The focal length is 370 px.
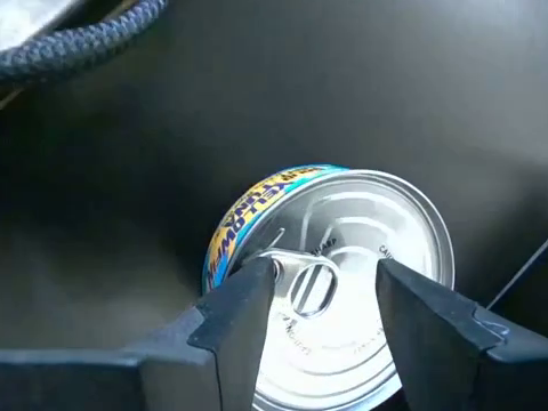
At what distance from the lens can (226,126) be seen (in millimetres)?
118

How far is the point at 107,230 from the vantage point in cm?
11.4

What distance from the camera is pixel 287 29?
0.118 metres

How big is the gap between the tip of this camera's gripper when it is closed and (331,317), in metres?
0.018

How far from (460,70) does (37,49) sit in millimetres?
137

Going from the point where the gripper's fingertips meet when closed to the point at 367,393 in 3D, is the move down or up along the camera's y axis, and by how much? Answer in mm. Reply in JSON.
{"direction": "down", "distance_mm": 41}

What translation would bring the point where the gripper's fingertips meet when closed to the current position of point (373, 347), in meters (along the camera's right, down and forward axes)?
(0.019, 0.027, 0.012)

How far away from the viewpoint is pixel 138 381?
3.5 centimetres

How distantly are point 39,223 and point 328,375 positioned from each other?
9.9cm

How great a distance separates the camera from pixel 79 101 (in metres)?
0.106

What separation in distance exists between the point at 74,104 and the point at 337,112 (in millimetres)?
81

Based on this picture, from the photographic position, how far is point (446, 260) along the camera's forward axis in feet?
0.416

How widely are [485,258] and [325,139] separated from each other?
91 mm

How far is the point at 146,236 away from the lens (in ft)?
0.385

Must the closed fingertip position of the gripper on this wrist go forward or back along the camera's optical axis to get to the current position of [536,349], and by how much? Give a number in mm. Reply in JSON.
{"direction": "back", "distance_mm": 54}

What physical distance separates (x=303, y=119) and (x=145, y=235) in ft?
0.208

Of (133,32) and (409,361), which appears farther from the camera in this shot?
(133,32)

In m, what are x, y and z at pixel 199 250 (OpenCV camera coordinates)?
(-0.025, 0.015, 0.123)

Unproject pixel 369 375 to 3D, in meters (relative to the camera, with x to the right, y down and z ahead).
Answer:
(0.031, 0.056, 0.119)

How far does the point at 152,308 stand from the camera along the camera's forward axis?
0.122 m

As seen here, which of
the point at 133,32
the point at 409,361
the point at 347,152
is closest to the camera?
the point at 409,361

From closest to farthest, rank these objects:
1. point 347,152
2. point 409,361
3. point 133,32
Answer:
1. point 409,361
2. point 133,32
3. point 347,152

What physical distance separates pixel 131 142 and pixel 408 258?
0.095 metres

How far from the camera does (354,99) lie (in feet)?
0.420

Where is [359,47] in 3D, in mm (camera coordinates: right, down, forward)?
(29, -54, 125)

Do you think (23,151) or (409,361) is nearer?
(409,361)

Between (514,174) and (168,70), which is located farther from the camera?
(514,174)
